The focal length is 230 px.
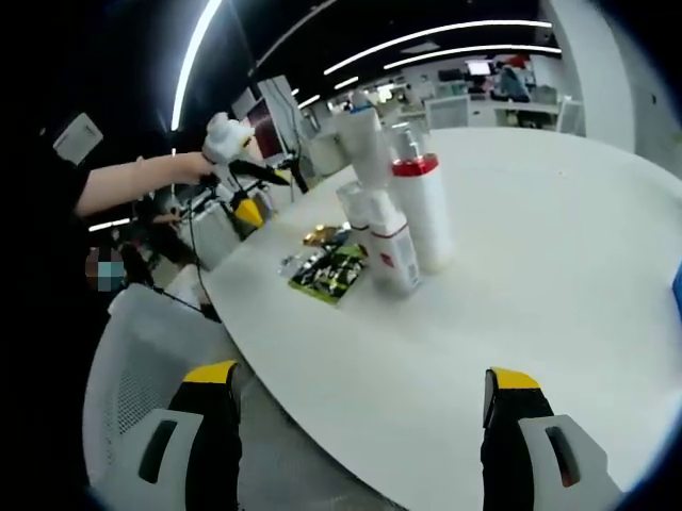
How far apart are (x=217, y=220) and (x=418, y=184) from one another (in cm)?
176.1

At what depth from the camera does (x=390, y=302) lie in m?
0.240

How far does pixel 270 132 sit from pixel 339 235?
0.542 m

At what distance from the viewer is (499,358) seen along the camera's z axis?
0.148 m

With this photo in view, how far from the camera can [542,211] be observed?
25.2 cm

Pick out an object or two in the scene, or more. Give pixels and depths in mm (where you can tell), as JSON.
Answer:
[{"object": "bottles", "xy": [423, 213], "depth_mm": 203}, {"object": "green sachet", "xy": [330, 272], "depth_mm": 316}, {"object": "mesh chair", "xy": [139, 351]}, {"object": "blue box", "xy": [676, 287]}]

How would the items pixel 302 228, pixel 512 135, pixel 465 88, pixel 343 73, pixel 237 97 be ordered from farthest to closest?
pixel 343 73 → pixel 465 88 → pixel 512 135 → pixel 237 97 → pixel 302 228

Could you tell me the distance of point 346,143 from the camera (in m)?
0.218

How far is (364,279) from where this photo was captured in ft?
0.932

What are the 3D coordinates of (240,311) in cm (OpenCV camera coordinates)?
(-18.7, 7.7, 32.8)

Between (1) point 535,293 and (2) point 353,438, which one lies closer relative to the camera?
(2) point 353,438

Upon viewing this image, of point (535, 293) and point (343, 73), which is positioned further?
point (343, 73)

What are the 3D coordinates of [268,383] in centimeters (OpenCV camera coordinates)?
(-9.4, 13.0, 20.6)

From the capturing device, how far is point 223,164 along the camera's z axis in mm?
296

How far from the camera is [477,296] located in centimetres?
20.3

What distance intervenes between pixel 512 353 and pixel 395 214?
16.0 cm

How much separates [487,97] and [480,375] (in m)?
3.869

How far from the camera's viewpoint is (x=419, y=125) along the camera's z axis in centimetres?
16.9
